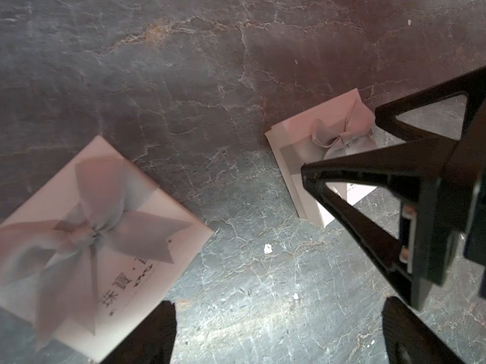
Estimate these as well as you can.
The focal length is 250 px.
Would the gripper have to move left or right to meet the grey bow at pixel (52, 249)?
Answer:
left
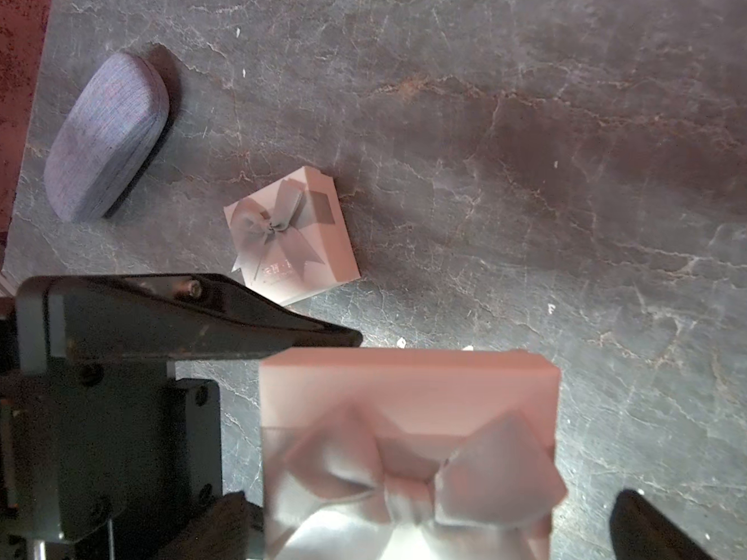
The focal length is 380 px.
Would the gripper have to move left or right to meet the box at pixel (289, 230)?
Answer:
left
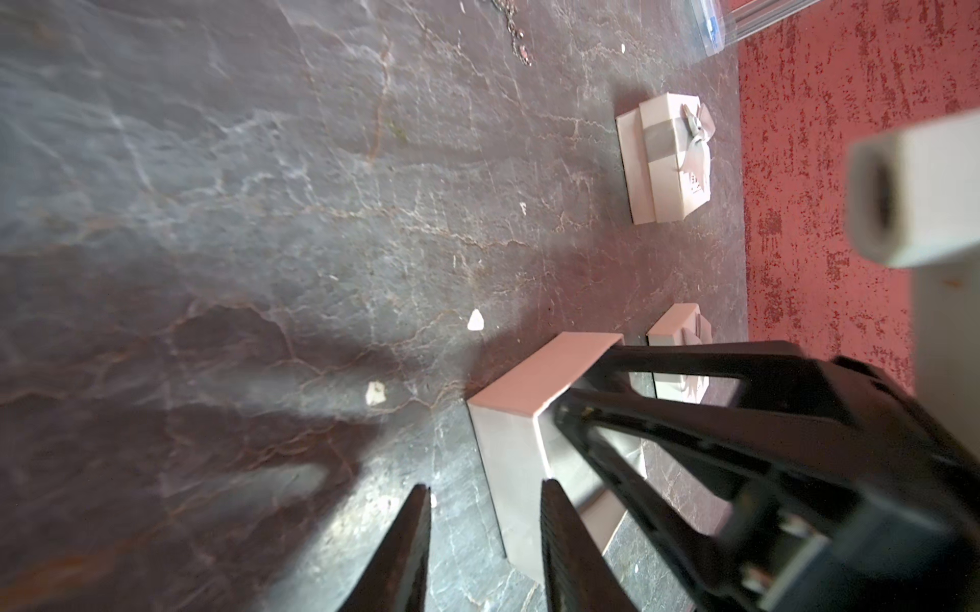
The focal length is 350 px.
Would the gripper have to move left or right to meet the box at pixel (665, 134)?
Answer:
right
